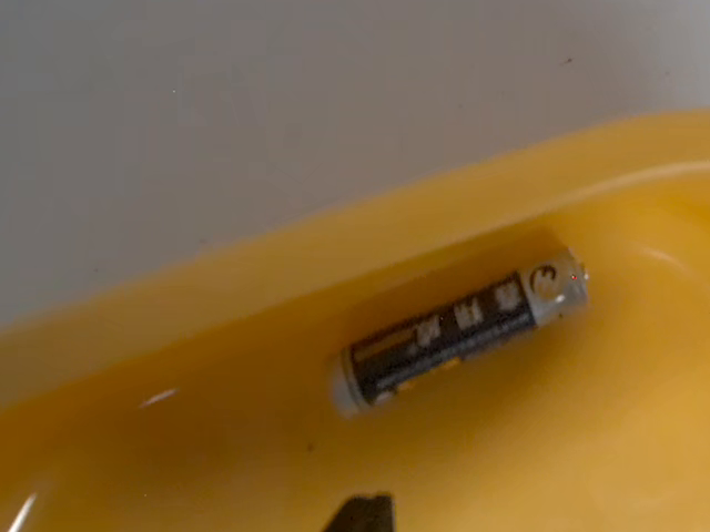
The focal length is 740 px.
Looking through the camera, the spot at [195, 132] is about 13.5 cm away.
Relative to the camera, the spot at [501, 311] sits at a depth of 12.0 cm.
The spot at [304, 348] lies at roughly 13.4 cm from the camera.
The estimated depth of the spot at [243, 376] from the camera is 13.6 cm.
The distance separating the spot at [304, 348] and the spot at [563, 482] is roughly 4.9 cm.
